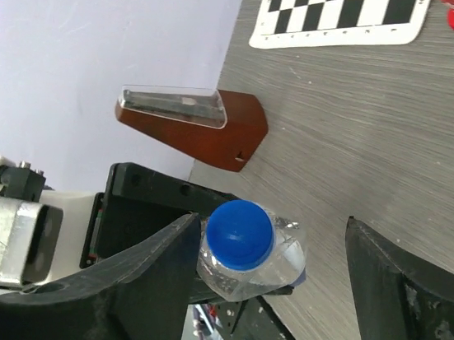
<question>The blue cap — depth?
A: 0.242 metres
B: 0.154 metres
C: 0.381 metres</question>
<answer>B</answer>
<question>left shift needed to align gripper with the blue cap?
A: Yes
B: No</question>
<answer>A</answer>
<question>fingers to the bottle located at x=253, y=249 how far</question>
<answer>0.014 metres.</answer>
